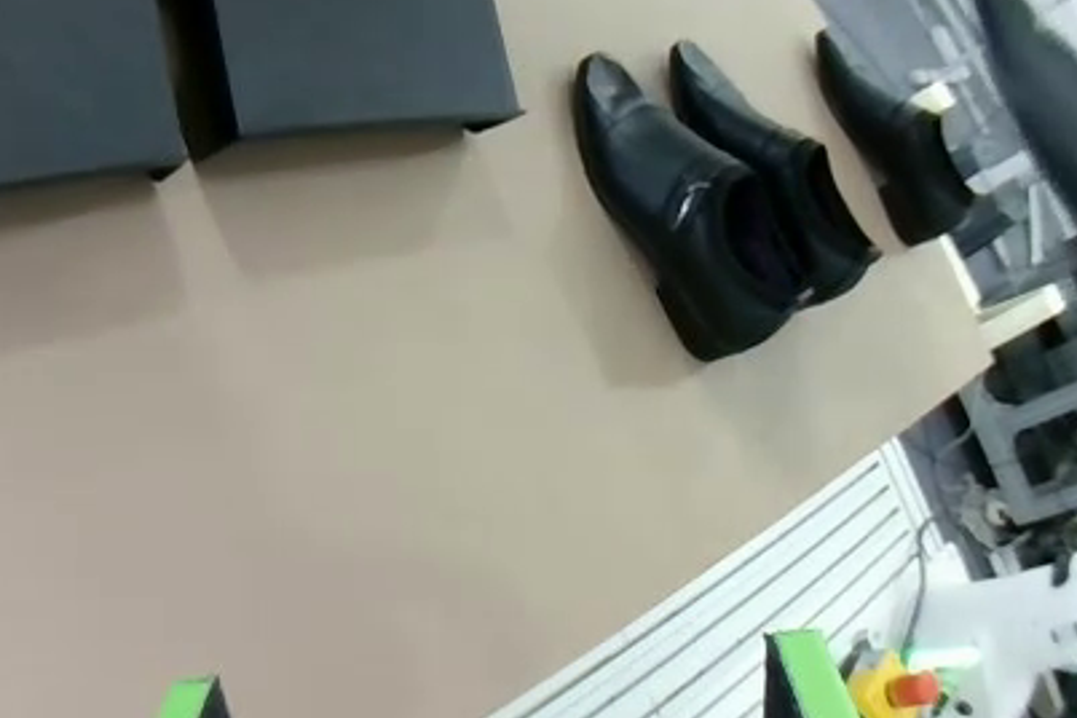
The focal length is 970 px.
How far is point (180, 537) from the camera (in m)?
0.49
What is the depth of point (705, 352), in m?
0.74
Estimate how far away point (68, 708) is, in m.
0.43
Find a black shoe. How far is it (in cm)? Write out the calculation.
Pixel: (692, 210)
Opposite edges: (622, 230), (738, 162)
Size in the image = √((738 - 622)² + (230 - 162)²) = 134 px
Physical size ≈ 10.5 cm
Depth = focal length × physical size / size in the image = 970 × 10.5 / 134 = 76.0 cm
